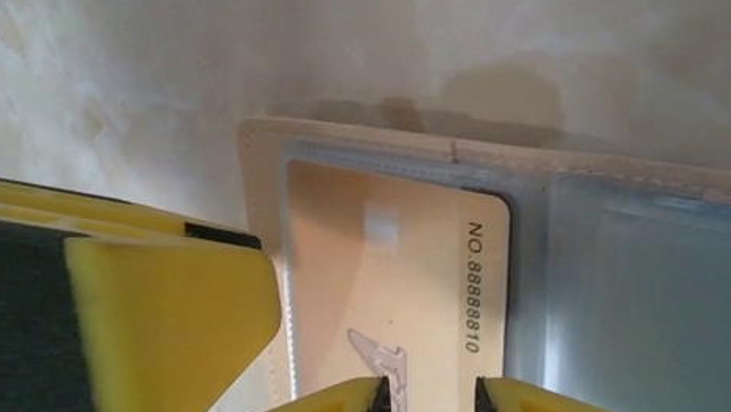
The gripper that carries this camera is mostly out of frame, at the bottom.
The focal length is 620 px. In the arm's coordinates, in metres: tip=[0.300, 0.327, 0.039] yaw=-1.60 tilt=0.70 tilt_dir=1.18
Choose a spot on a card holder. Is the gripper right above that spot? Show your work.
Card holder: at (259, 153)
Spot straight below the gripper: (504, 354)
Offset right in the picture ≈ -0.074 m
Offset up in the picture ≈ 0.027 m
Picture right, in the arm's axes = (cos(yaw), sin(yaw)) = (cos(-1.60), sin(-1.60)) = (-0.029, -1.000)
Picture up, in the arm's axes = (-sin(yaw), cos(yaw)) = (1.000, -0.029)
Move = offset right × picture right + offset up × picture up = -0.074 × (-0.029, -1.000) + 0.027 × (1.000, -0.029) = (0.029, 0.073) m
New position = tip + move = (0.300, 0.327) + (0.029, 0.073) = (0.329, 0.400) m
Length of the move = √(0.029² + 0.073²) = 0.079 m
Lined up (within 0.02 m)? 0.079 ≥ 0.02, so no
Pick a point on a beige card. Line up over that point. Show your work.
Beige card: at (399, 262)
Spot straight below the gripper: (504, 354)
Offset right in the picture ≈ -0.023 m
Offset up in the picture ≈ 0.011 m
Picture right, in the arm's axes = (cos(yaw), sin(yaw)) = (cos(-1.60), sin(-1.60)) = (-0.029, -1.000)
Picture up, in the arm's axes = (-sin(yaw), cos(yaw)) = (1.000, -0.029)
Move = offset right × picture right + offset up × picture up = -0.023 × (-0.029, -1.000) + 0.011 × (1.000, -0.029) = (0.012, 0.023) m
New position = tip + move = (0.300, 0.327) + (0.012, 0.023) = (0.312, 0.350) m
Length of the move = √(0.012² + 0.023²) = 0.026 m
Lined up before moving (within 0.02 m)? 0.026 ≥ 0.02, so no
